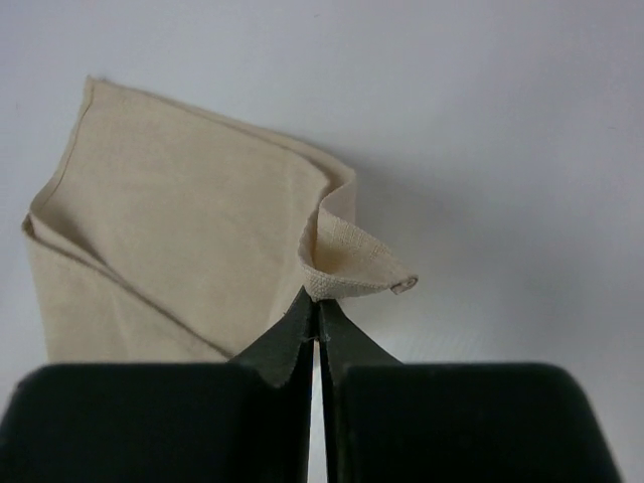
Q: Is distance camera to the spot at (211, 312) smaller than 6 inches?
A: no
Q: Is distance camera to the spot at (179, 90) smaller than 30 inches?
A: yes
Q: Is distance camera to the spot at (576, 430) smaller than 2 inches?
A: yes
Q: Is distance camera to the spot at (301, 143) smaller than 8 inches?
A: no
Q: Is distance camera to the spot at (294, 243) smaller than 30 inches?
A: yes
